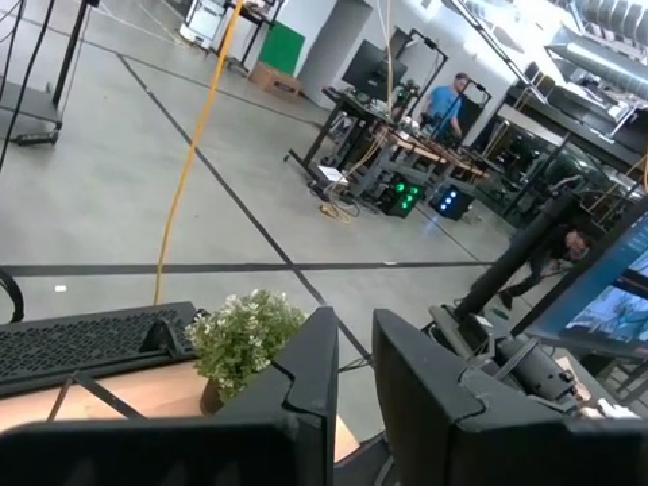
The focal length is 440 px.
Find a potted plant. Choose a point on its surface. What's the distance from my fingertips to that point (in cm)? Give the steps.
Where the fingertips would meet: pixel (355, 323), depth ≈ 11.0 cm
Potted plant: pixel (238, 336), depth ≈ 56.0 cm
Forward = object depth - fingertip depth = 56.0 - 11.0 = 45.0 cm
Right of the fingertips ≈ -10.9 cm
Down from the fingertips ≈ 9.6 cm
Total distance = √(forward² + right² + down²) = √(45.0² + (-10.9)² + 9.6²) = 47.3 cm
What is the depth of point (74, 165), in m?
2.628
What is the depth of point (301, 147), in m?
5.388
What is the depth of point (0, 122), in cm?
253.9
